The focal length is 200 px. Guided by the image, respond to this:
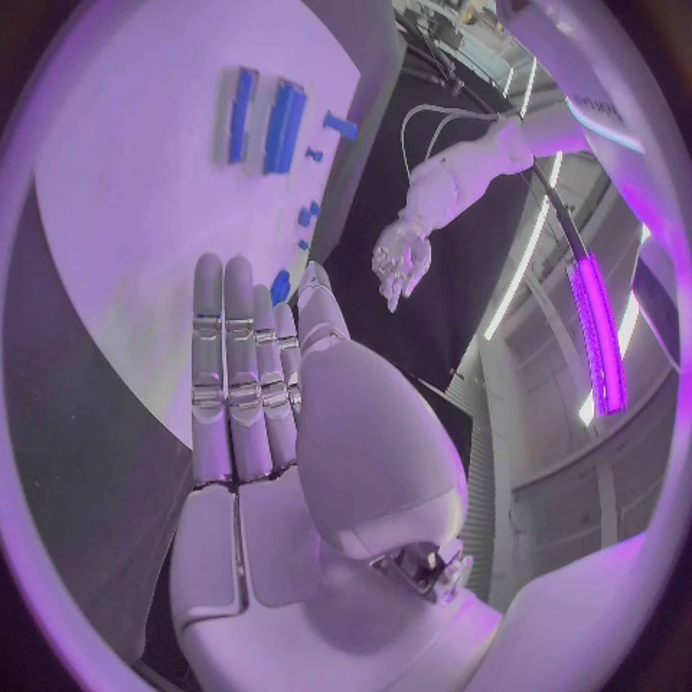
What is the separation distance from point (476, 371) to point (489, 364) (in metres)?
0.359

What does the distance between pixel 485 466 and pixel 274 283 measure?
1.804 meters

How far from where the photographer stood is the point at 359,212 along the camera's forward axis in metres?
0.763

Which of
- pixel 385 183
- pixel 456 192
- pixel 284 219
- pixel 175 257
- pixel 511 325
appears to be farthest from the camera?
pixel 511 325

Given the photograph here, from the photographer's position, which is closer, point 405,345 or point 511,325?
point 405,345

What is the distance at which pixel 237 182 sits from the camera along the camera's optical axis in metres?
0.127

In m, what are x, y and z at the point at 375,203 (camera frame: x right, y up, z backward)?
(0.156, 0.479, -0.734)

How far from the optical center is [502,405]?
155.9 centimetres

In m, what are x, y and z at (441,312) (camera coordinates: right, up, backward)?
(0.611, 0.155, -1.049)

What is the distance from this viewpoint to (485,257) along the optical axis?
0.878 metres

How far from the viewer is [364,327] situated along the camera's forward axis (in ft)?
3.709

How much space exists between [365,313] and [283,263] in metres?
0.820

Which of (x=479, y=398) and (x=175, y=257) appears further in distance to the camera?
(x=479, y=398)

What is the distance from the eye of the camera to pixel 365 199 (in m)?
0.723

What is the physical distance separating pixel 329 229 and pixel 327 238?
0.049 meters

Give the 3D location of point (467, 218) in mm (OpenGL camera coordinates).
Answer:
(684, 537, -810)

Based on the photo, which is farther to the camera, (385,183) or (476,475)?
(476,475)

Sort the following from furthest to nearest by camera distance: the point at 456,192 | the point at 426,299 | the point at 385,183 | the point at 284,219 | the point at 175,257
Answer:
1. the point at 426,299
2. the point at 385,183
3. the point at 456,192
4. the point at 284,219
5. the point at 175,257

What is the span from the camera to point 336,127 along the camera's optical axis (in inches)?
7.85

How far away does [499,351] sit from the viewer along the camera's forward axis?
199.3cm

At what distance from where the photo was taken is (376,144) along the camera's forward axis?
59.6cm

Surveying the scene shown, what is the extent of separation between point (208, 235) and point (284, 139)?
0.295 feet
